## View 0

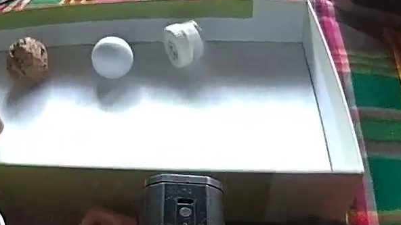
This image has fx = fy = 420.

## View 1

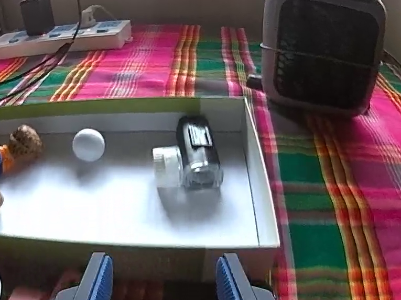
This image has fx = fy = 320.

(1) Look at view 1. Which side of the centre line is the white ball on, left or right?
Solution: left
